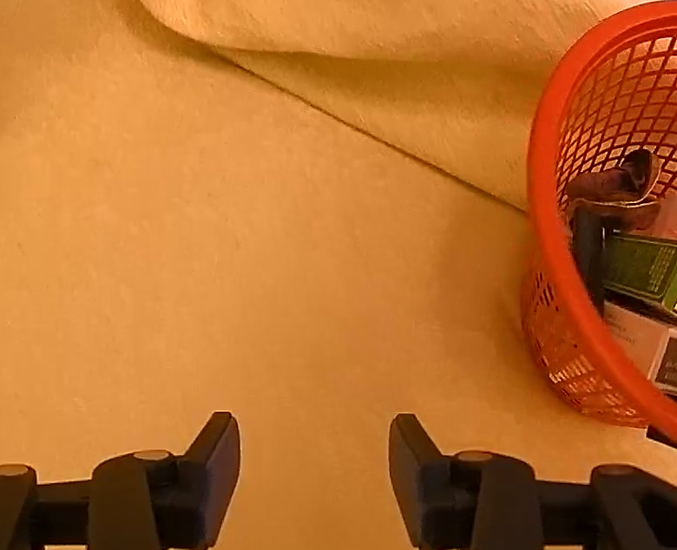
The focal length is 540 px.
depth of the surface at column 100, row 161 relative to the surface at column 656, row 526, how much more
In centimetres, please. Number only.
20

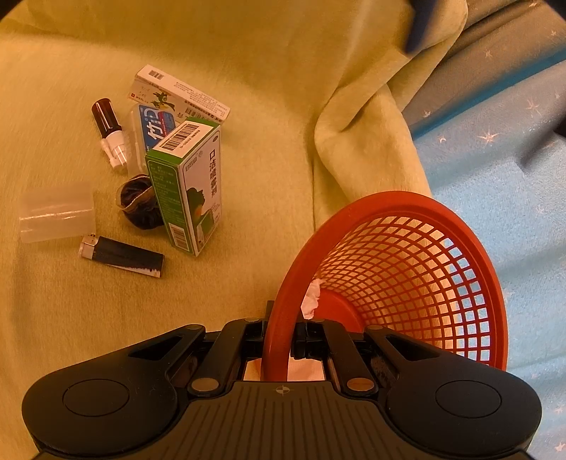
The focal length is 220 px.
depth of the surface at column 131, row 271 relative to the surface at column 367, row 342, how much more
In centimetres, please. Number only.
10

